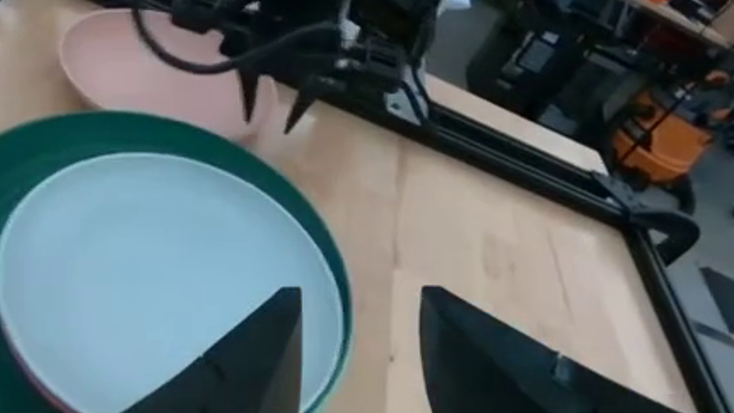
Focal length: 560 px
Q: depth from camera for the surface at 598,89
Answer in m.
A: 2.870
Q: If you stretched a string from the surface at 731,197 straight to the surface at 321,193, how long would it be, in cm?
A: 371.2
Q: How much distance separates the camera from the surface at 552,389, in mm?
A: 67
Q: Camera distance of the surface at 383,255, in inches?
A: 18.2
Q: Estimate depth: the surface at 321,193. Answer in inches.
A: 19.1
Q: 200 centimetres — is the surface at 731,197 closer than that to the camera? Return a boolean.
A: false
